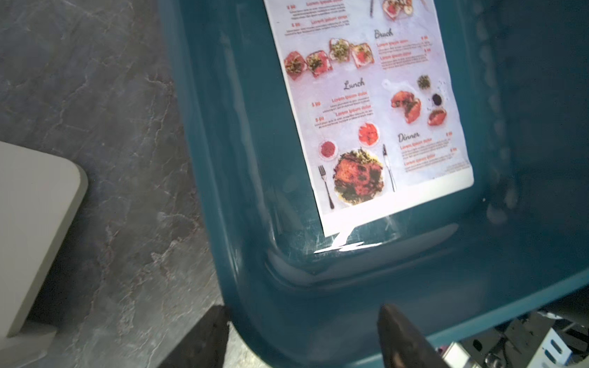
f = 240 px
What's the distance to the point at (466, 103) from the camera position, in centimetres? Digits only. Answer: 18.8
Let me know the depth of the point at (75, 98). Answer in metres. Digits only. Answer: 0.157
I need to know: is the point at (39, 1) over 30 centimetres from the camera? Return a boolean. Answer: false
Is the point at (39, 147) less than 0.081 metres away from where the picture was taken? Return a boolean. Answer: false
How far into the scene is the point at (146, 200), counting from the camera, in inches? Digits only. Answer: 6.3
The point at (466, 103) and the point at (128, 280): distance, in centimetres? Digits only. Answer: 27.8
